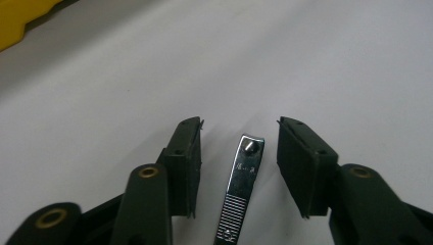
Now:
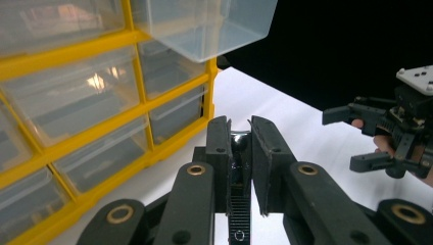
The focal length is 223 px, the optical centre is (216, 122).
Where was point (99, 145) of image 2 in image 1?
out of view
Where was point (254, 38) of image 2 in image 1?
out of view
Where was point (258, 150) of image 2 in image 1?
on the gripper
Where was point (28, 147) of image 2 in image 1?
out of view
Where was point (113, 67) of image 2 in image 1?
out of view
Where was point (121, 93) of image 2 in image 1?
out of view
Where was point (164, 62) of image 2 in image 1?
out of view
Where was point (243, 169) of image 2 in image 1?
on the gripper
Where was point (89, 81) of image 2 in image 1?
out of view
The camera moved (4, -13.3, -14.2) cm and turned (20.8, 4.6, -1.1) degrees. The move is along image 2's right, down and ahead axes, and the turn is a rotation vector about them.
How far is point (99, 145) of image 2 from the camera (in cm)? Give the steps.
In image 1: out of view, so can't triangulate
Depth: about 26.0 cm
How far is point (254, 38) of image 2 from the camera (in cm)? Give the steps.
In image 1: out of view, so can't triangulate
Depth: about 24.0 cm
